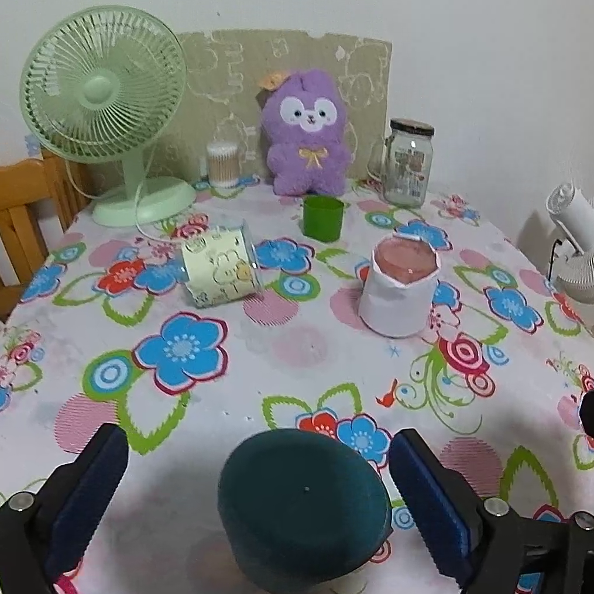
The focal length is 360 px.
Q: When the dark teal cup at pixel 304,509 is moved to the yellow cartoon cup at pixel 220,268, is the motion up or down in the image?
A: Up.
Q: Suppose the fingers open to 30 millimetres. Is the yellow cartoon cup at pixel 220,268 narrow enough to slip between them? Write 1 for yes and 0 for no.
A: 0
Q: Imagine someone sliding the green fan over to the dark teal cup at pixel 304,509. Right or left, in the image?
A: Right.
Q: Against the green fan, is the green cup at pixel 324,217 positioned right or left in this shot?
A: Right.
Q: To end up at the purple plush, does the white paper-wrapped cup at pixel 399,292 have to move farther from the camera or closer to it?
A: Farther.
